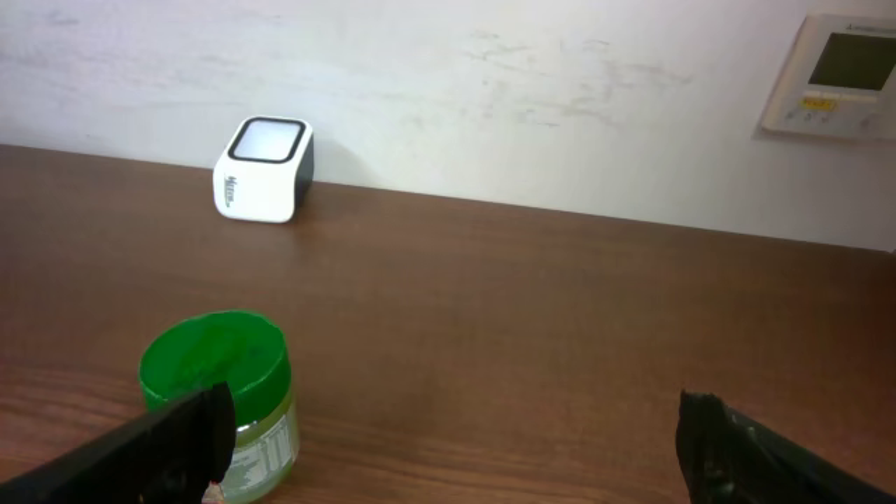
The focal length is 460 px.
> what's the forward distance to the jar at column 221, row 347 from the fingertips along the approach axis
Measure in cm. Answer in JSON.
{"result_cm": 10.9}
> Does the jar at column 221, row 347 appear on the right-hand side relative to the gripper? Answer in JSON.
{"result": false}
